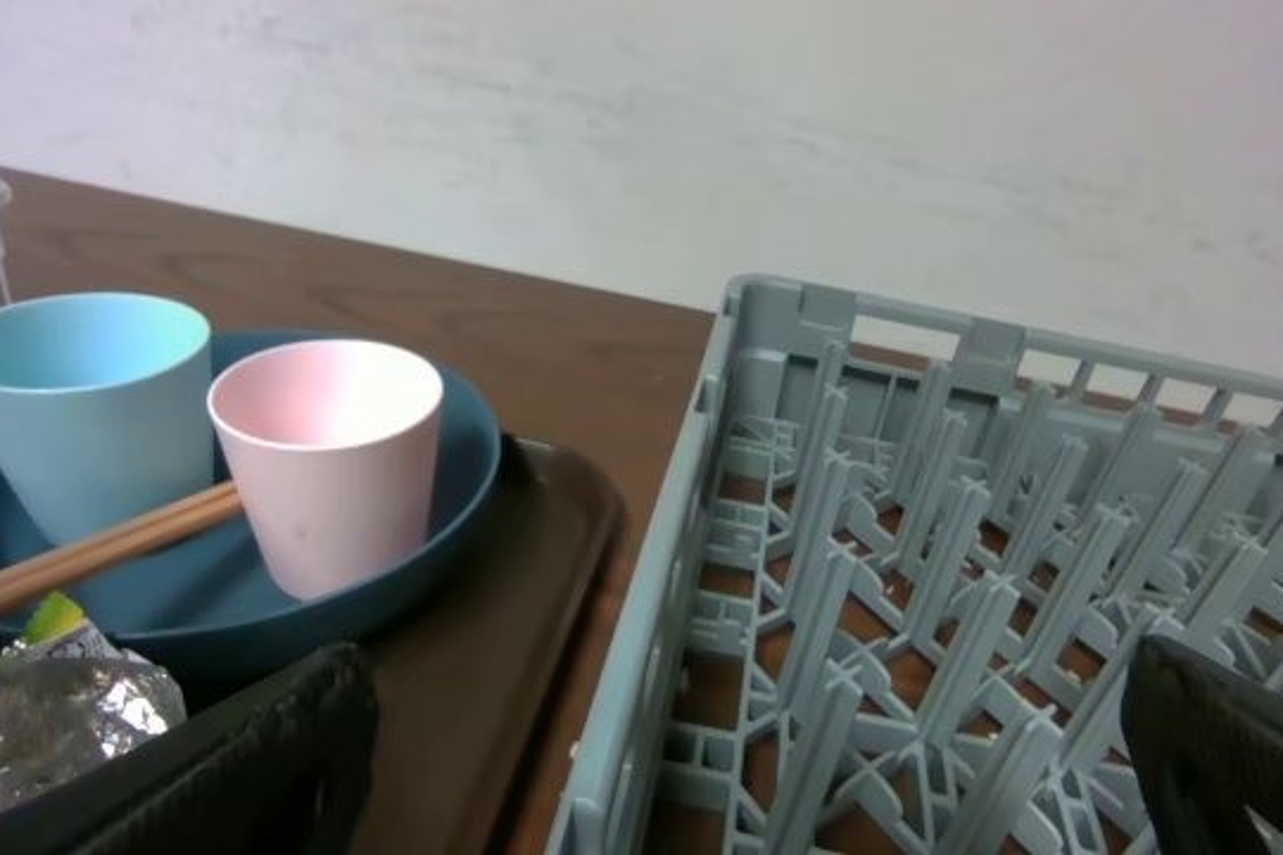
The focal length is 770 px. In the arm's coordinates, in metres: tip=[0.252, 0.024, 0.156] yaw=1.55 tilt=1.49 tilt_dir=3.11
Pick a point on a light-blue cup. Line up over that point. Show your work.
Light-blue cup: at (98, 440)
Where the gripper would land: below the image
Offset right in the image ≈ -0.205 m
Offset up in the image ≈ 0.154 m
Image right, in the arm's axes = (cos(yaw), sin(yaw)) = (cos(1.55), sin(1.55)) = (0.021, 1.000)
Image up, in the arm's axes = (-sin(yaw), cos(yaw)) = (-1.000, 0.021)
Move = offset right × image right + offset up × image up = -0.205 × (0.021, 1.000) + 0.154 × (-1.000, 0.021) = (-0.158, -0.202) m
Target = tip + move = (0.252, 0.024) + (-0.158, -0.202) = (0.094, -0.178) m
Length of the move = √((-0.158)² + (-0.202)²) = 0.256 m
Lined up before moving (within 0.02 m)? 0.256 ≥ 0.02, so no
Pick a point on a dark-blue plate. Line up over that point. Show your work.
Dark-blue plate: at (193, 604)
Where the gripper would land: below the image
Offset right in the image ≈ -0.183 m
Offset up in the image ≈ 0.147 m
Image right, in the arm's axes = (cos(yaw), sin(yaw)) = (cos(1.55), sin(1.55)) = (0.021, 1.000)
Image up, in the arm's axes = (-sin(yaw), cos(yaw)) = (-1.000, 0.021)
Move = offset right × image right + offset up × image up = -0.183 × (0.021, 1.000) + 0.147 × (-1.000, 0.021) = (-0.151, -0.180) m
Target = tip + move = (0.252, 0.024) + (-0.151, -0.180) = (0.101, -0.156) m
Length of the move = √((-0.151)² + (-0.180)²) = 0.235 m
Lined up before moving (within 0.02 m)? 0.235 ≥ 0.02, so no
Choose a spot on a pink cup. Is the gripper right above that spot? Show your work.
Pink cup: at (324, 404)
Where the gripper would land: below the image
Offset right in the image ≈ -0.152 m
Offset up in the image ≈ 0.200 m
Image right, in the arm's axes = (cos(yaw), sin(yaw)) = (cos(1.55), sin(1.55)) = (0.021, 1.000)
Image up, in the arm's axes = (-sin(yaw), cos(yaw)) = (-1.000, 0.021)
Move = offset right × image right + offset up × image up = -0.152 × (0.021, 1.000) + 0.200 × (-1.000, 0.021) = (-0.203, -0.148) m
Target = tip + move = (0.252, 0.024) + (-0.203, -0.148) = (0.049, -0.124) m
Length of the move = √((-0.203)² + (-0.148)²) = 0.251 m
Lined up (within 0.02 m)? 0.251 ≥ 0.02, so no
